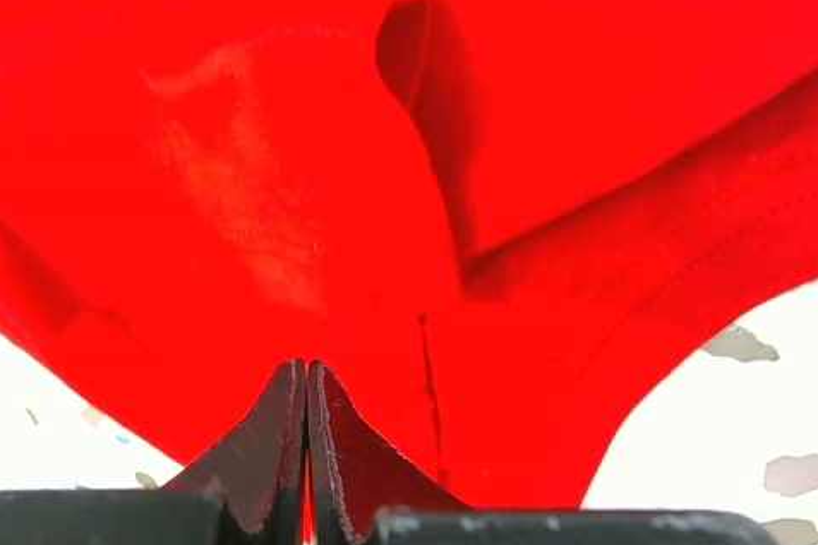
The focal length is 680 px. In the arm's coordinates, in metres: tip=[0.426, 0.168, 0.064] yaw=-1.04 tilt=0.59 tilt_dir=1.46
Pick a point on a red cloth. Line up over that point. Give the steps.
Red cloth: pixel (458, 137)
Going straight down, the gripper lands at: (366, 309)
Offset right in the image: about 0.017 m
Offset up in the image: about 0.045 m
Image right, in the arm's axes = (cos(yaw), sin(yaw)) = (cos(-1.04), sin(-1.04)) = (0.506, -0.862)
Image up, in the arm's axes = (-sin(yaw), cos(yaw)) = (0.862, 0.506)
Move = offset right * image right + offset up * image up = 0.017 * (0.506, -0.862) + 0.045 * (0.862, 0.506) = (0.047, 0.008) m
New position = tip + move = (0.426, 0.168) + (0.047, 0.008) = (0.473, 0.176) m
Distance to move = sqrt(0.047^2 + 0.008^2) = 0.048 m
Lined up already (within 0.02 m)? 0.048 >= 0.02, so no
